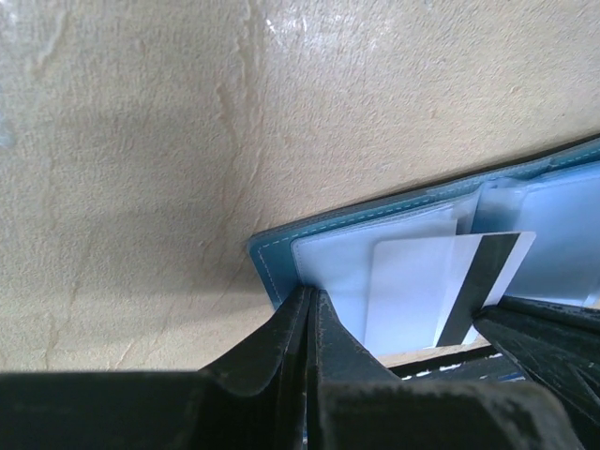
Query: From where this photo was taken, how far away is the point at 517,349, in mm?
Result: 152
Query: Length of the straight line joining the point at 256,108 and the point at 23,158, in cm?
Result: 4.9
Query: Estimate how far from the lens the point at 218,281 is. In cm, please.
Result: 13.5
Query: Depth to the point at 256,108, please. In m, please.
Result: 0.091
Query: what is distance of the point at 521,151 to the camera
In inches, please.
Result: 4.9
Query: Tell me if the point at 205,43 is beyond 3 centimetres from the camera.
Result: yes
